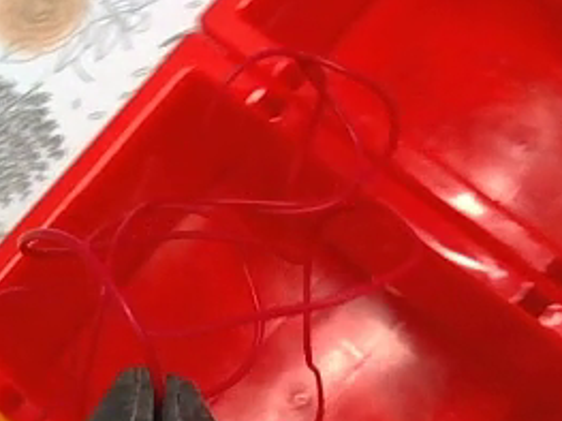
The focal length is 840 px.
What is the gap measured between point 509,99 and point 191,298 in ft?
0.44

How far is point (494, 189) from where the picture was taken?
31.0cm

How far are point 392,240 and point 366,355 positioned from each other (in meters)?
0.07

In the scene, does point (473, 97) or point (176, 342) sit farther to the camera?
point (473, 97)

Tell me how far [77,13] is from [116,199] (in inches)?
4.68

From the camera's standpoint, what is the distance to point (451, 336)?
28.3cm

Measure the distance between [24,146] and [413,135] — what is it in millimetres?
150

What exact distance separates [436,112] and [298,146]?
0.10 meters

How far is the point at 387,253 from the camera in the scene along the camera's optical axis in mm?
256

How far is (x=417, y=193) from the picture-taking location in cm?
23.2

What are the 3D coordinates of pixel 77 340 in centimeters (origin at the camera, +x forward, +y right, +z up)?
(29.9, -7.5, -4.8)

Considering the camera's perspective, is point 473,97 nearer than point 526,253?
No

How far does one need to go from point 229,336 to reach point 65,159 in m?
0.10

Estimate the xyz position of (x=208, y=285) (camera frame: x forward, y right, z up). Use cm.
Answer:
(30.5, -2.7, -2.7)

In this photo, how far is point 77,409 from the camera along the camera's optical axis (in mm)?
266

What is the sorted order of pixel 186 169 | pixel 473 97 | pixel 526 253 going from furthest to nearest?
pixel 473 97
pixel 186 169
pixel 526 253

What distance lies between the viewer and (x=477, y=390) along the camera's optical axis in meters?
0.29

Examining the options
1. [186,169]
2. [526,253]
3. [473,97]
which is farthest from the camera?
[473,97]

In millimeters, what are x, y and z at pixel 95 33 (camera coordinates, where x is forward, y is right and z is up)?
(340, -76, 72)

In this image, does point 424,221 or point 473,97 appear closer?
point 424,221

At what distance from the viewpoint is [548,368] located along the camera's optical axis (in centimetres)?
23.9

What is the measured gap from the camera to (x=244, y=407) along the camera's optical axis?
29.2 cm

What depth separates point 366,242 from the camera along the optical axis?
0.866 ft
